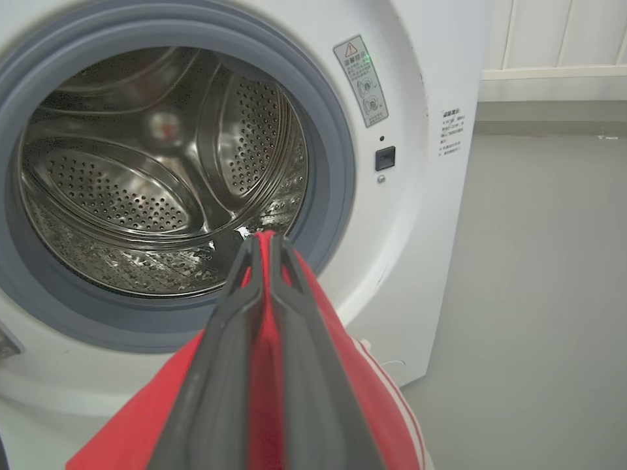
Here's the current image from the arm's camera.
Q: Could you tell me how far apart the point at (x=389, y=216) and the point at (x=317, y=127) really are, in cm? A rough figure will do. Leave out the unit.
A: 15
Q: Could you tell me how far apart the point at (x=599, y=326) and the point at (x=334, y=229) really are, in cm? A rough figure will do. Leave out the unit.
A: 66
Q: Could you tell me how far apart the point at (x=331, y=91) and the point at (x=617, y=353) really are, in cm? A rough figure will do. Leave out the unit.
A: 73
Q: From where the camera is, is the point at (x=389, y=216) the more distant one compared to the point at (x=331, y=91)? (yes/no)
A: Yes
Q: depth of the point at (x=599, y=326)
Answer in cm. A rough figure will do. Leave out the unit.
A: 69
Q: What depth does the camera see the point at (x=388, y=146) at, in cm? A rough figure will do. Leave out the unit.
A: 33
